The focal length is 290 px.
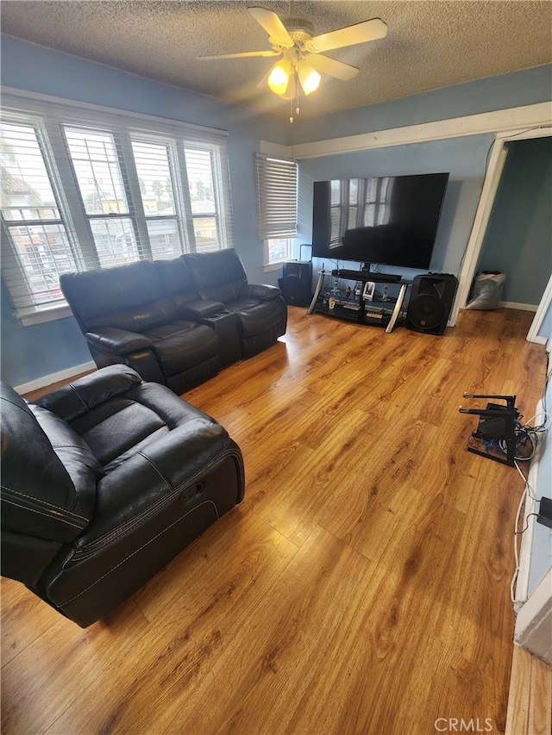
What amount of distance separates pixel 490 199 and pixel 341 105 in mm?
2050

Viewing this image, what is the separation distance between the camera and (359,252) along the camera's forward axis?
3793 mm

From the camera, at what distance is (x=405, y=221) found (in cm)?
333

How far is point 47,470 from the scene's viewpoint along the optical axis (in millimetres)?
793

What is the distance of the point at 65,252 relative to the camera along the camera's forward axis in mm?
2596

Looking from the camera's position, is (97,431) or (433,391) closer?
(97,431)

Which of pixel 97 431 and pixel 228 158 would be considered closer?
pixel 97 431

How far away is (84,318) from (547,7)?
372cm

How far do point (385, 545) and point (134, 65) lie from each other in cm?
394

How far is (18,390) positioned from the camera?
8.34 ft

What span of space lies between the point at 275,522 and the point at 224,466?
446 mm

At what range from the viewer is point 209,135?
10.8 ft

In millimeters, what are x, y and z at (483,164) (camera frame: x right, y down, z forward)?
(2162, -2121, 3033)

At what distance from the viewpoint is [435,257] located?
3.58 metres

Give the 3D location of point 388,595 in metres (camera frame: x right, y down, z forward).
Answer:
(0.45, 0.92, 1.17)

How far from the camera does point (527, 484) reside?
1573 mm

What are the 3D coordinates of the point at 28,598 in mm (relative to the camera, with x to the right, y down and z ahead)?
(-1032, 962, 1211)

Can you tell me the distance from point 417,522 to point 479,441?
818 mm

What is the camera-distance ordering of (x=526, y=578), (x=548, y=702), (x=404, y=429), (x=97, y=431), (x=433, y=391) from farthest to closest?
1. (x=433, y=391)
2. (x=404, y=429)
3. (x=97, y=431)
4. (x=526, y=578)
5. (x=548, y=702)

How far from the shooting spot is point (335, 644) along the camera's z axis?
104 cm

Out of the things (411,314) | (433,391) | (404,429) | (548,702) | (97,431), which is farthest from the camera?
(411,314)

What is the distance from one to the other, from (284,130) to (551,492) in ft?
16.2

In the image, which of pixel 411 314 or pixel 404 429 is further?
pixel 411 314
